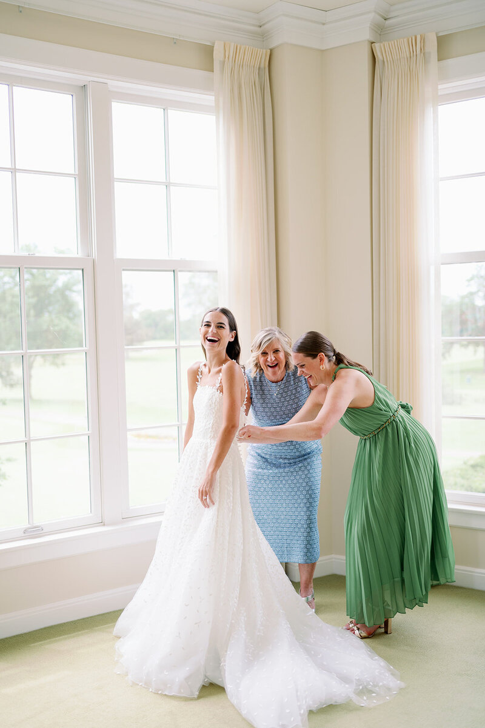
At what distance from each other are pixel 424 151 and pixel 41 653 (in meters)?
3.27

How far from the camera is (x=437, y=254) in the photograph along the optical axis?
369cm

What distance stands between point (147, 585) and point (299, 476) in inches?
35.8

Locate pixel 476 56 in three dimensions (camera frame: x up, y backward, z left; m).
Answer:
(1.68, -3.56, -1.28)

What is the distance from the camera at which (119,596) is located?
3.52m

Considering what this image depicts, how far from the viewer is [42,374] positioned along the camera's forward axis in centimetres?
337

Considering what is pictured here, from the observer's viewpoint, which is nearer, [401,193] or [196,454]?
[196,454]

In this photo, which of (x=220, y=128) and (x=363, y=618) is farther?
(x=220, y=128)

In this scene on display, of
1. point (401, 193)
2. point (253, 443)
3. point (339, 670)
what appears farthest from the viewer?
point (401, 193)

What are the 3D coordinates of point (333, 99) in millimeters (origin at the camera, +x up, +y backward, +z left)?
(1586, -3895, -542)

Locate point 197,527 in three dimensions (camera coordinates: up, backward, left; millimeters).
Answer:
(-717, -2848, 197)

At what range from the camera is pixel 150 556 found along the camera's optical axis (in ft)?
11.9

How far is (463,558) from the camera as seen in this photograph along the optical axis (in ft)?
12.3

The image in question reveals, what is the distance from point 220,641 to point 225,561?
0.31 metres

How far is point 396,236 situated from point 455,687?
2.34m

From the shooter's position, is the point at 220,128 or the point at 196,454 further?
the point at 220,128

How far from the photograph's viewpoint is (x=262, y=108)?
3840 millimetres

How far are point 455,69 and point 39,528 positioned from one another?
335 cm

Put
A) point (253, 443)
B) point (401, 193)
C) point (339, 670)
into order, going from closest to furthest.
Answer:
point (339, 670)
point (253, 443)
point (401, 193)

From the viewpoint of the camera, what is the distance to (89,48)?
335 cm

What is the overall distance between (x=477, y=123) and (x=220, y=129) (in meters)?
1.46

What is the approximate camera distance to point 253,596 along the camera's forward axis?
2.72m

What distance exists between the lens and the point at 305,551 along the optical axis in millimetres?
3305
